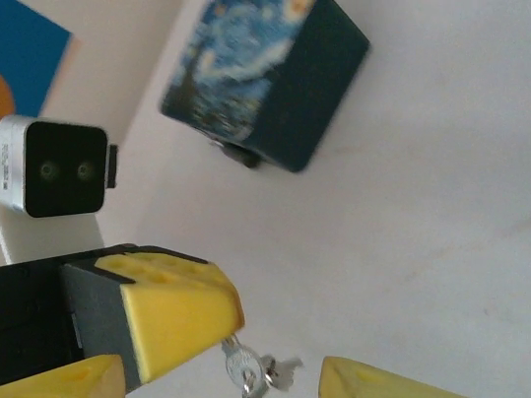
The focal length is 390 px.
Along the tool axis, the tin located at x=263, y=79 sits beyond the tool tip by 23.9 centimeters.
